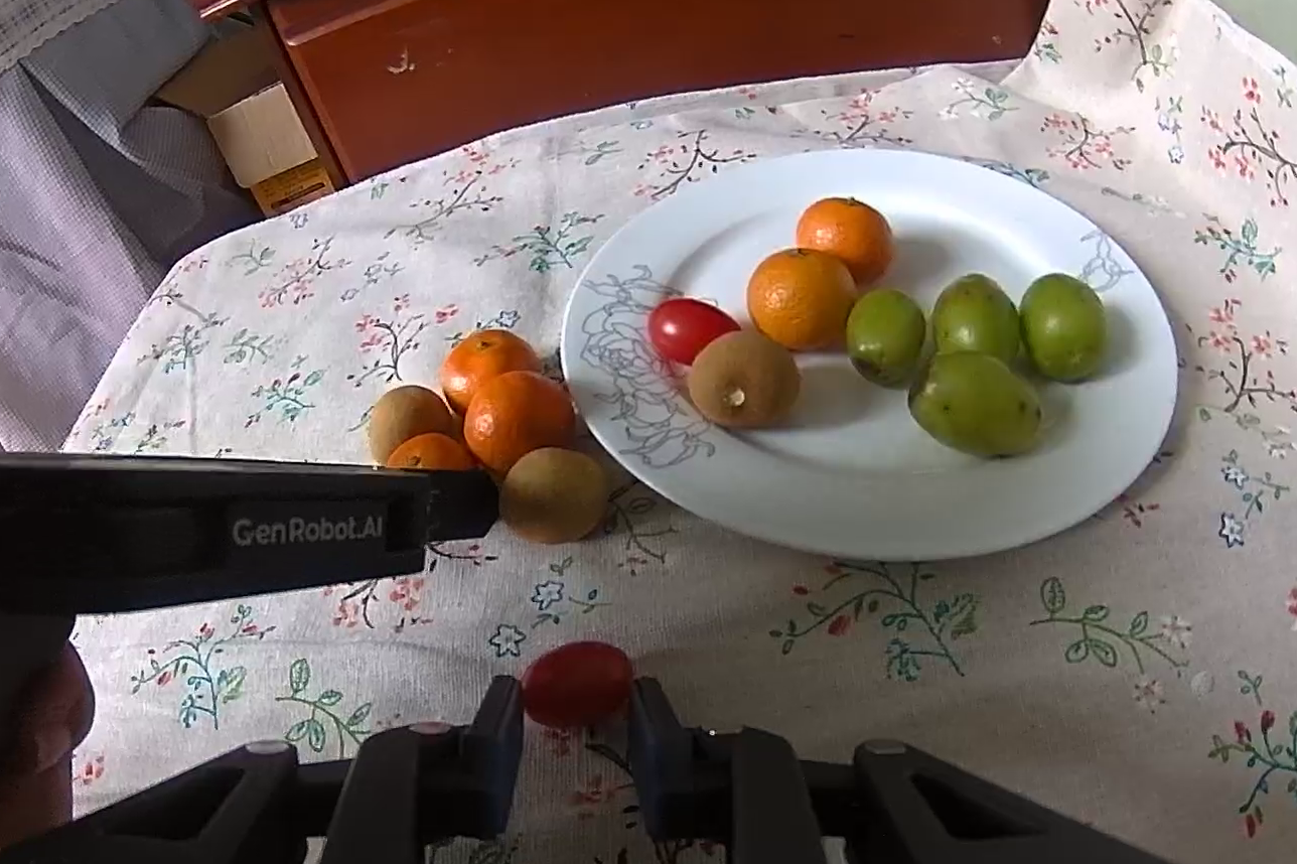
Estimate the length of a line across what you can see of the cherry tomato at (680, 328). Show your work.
Actual span ≈ 2.2 cm
Endpoints: (656, 347), (714, 305)
Span in the image = √((714 − 656)² + (347 − 305)²) = 72 px
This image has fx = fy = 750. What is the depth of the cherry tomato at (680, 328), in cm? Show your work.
Distance = focal length × actual span / span in the image = 750 × 2.2 / 72 = 22.9 cm
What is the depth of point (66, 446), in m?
0.33
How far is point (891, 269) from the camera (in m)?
0.24
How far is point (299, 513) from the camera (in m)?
0.11
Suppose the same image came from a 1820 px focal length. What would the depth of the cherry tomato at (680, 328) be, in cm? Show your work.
Distance = focal length × actual span / span in the image = 1820 × 2.2 / 72 = 55.6 cm
